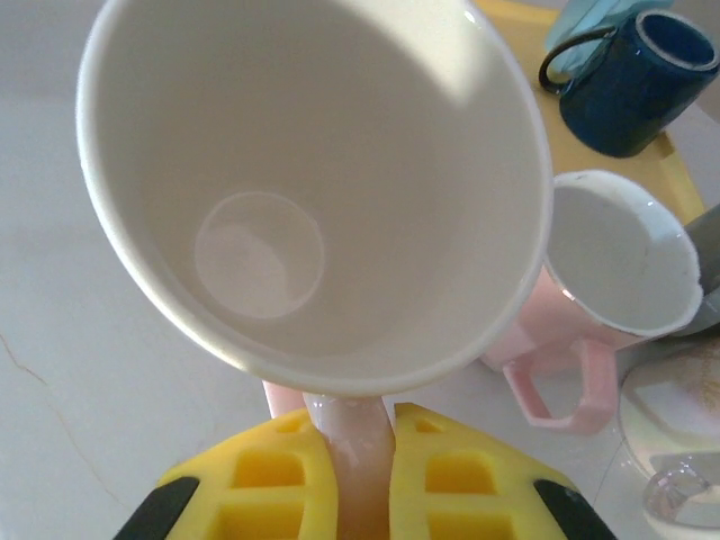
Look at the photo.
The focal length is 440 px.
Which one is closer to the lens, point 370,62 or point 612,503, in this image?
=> Point 370,62.
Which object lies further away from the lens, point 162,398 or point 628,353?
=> Point 628,353.
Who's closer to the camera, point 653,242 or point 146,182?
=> Point 146,182.
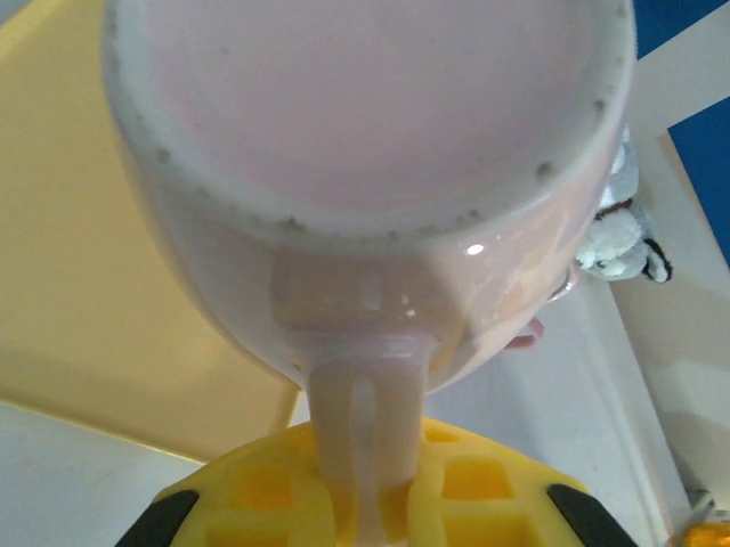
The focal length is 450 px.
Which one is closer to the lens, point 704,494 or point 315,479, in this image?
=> Point 315,479.
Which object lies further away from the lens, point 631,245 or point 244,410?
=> Point 631,245.
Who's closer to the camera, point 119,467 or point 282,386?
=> Point 119,467.
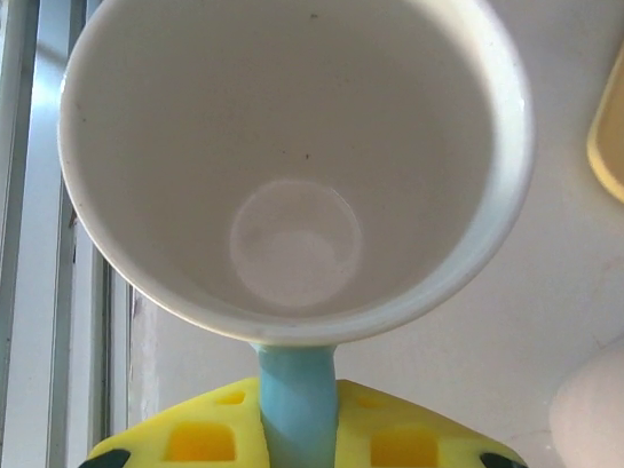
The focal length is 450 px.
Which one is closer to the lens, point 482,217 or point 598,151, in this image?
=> Point 482,217.
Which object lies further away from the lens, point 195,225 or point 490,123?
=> Point 195,225.
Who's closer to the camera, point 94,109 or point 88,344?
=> Point 94,109.
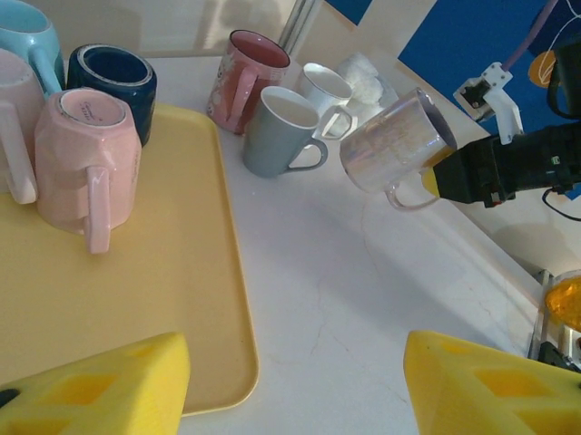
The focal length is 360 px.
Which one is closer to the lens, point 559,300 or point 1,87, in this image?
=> Point 1,87.
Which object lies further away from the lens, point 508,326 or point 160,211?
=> Point 508,326.
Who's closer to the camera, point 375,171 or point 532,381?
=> Point 532,381.
